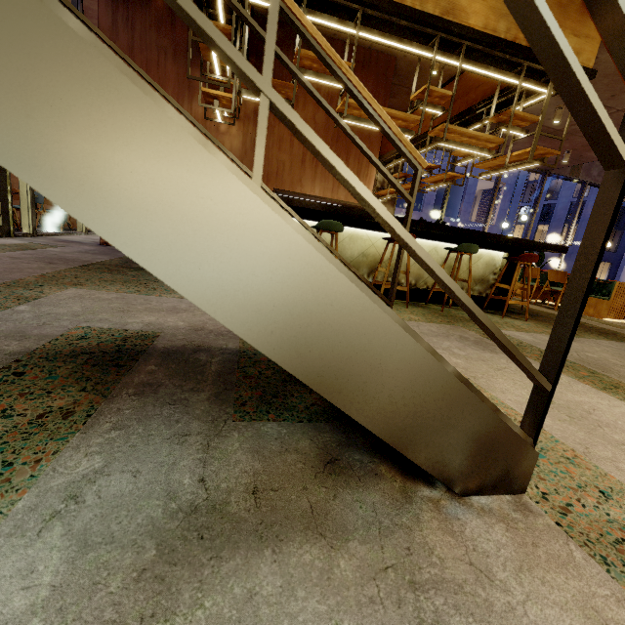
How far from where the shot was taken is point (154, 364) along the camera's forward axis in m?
1.60

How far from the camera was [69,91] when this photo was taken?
57cm

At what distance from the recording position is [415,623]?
2.14 feet

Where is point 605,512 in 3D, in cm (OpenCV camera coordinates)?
(98, 67, 105)

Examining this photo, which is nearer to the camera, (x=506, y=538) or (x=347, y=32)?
(x=506, y=538)

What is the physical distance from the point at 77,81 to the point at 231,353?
149 cm

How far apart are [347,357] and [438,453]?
0.45 metres

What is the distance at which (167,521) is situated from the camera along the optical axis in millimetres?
788

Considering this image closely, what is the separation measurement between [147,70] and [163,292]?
17.0ft

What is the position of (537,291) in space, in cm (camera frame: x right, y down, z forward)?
(593, -55, 823)

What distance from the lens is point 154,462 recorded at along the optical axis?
97 cm

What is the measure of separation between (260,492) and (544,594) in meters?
0.74

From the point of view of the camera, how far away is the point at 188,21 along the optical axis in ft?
2.03

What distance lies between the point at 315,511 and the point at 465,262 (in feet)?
16.9

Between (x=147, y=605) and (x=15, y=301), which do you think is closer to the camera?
(x=147, y=605)

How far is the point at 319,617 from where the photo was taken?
636mm

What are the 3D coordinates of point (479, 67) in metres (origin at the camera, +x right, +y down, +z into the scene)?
(2.42, -3.55, 4.54)

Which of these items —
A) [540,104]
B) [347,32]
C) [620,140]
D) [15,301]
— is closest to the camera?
[620,140]

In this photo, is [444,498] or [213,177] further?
[444,498]

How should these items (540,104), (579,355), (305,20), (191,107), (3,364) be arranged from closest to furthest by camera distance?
(3,364) → (305,20) → (579,355) → (191,107) → (540,104)

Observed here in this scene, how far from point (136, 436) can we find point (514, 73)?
6.46 m

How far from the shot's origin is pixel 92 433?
3.46 feet

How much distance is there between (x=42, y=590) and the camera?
0.61m
